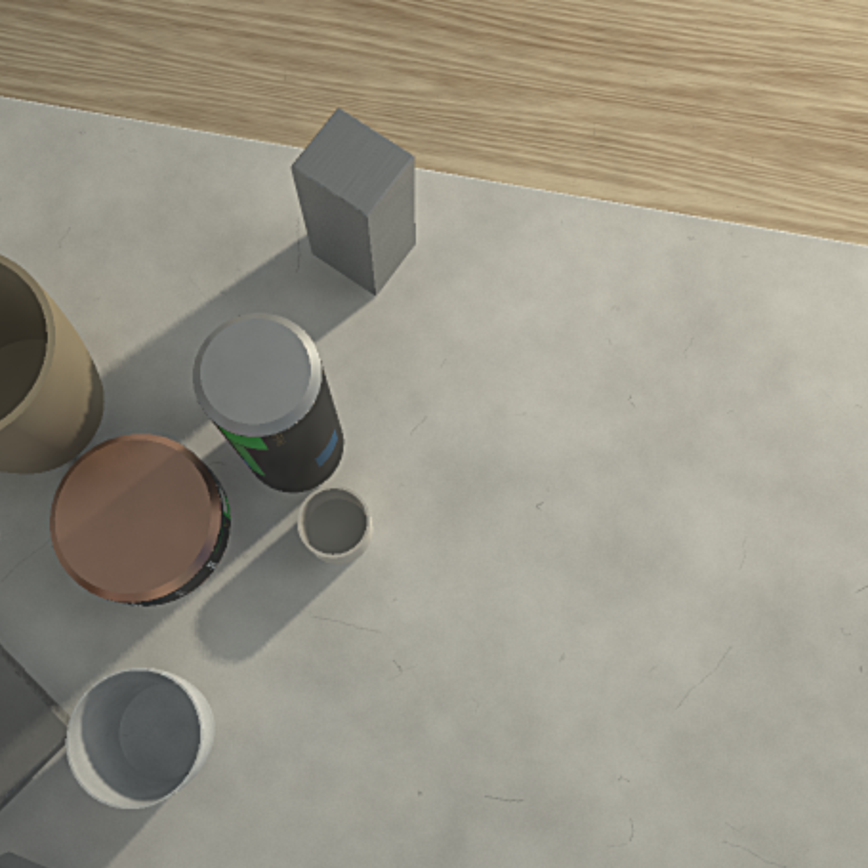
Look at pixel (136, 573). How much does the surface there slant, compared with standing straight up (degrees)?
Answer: ~90 deg.
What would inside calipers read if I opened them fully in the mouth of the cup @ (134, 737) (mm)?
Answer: ~58 mm.
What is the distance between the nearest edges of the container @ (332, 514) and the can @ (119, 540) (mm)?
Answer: ~38 mm.
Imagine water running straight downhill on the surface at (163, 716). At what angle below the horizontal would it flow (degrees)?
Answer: ~0 deg.
